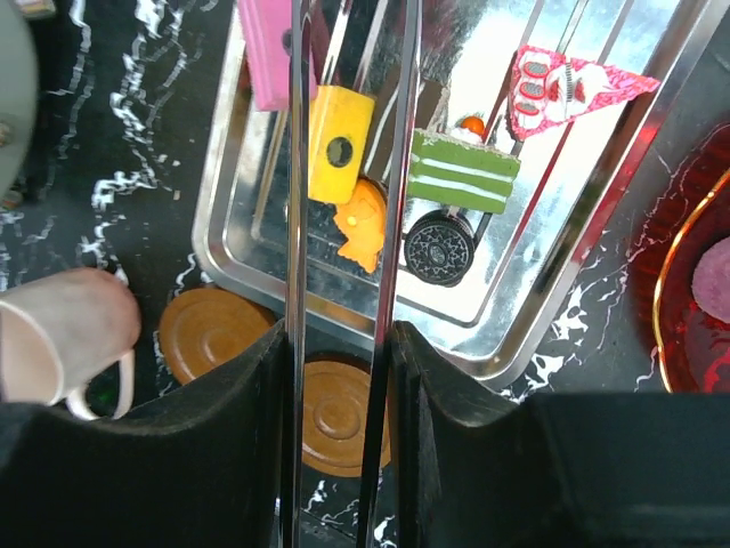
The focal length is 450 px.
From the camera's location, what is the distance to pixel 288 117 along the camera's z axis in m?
0.30

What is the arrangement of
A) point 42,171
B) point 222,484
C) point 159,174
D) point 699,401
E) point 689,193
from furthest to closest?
point 42,171 > point 159,174 > point 689,193 > point 222,484 > point 699,401

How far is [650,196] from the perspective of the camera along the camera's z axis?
0.869 feet

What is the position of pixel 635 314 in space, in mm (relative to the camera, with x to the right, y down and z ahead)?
(175, 23, 288)

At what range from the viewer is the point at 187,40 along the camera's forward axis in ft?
0.98

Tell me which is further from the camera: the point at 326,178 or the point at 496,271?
the point at 496,271

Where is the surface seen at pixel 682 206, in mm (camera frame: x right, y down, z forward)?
(187, -43, 263)

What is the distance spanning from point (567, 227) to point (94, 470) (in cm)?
28.8

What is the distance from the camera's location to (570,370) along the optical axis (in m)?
0.31

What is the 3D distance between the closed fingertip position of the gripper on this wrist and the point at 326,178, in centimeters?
13.6

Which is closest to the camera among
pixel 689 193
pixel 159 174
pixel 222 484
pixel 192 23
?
pixel 222 484

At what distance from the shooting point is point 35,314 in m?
0.30

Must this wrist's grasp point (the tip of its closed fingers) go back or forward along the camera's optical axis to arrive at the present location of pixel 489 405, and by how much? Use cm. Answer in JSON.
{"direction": "back", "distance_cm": 7.3}

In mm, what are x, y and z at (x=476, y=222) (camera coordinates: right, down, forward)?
(72, -37, 292)

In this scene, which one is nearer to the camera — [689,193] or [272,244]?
[689,193]

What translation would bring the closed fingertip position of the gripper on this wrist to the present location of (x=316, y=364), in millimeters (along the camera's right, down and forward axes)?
(-30, 50, 197)

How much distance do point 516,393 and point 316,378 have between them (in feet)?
0.49

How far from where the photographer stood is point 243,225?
0.33 m

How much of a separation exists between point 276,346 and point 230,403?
39mm

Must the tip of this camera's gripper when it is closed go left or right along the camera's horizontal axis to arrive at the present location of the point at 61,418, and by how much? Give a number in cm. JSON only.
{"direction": "left", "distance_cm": 1.6}

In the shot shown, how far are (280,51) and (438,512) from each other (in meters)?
0.25

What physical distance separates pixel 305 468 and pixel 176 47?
1.144 feet

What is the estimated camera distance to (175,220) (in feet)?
1.14

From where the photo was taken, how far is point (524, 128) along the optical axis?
0.780ft

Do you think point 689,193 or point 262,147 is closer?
point 689,193

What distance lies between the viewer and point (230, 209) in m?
0.33

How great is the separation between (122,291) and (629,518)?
402 mm
